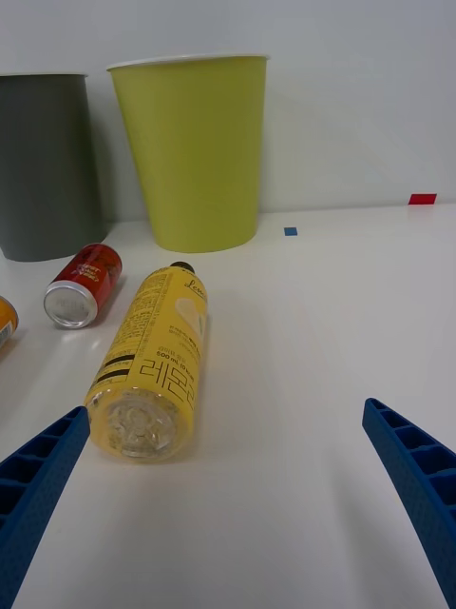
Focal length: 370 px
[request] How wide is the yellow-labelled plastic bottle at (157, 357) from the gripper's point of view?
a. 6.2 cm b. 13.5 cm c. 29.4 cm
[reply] a
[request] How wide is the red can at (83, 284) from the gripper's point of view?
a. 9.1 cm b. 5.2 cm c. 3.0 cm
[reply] b
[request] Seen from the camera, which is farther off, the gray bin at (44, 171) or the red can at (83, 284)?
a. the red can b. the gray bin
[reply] b
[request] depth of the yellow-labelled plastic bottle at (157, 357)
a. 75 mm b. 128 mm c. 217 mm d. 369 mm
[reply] c
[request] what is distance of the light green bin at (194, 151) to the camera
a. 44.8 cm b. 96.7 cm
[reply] a
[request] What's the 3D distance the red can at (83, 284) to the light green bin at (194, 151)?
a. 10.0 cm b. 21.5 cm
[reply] b
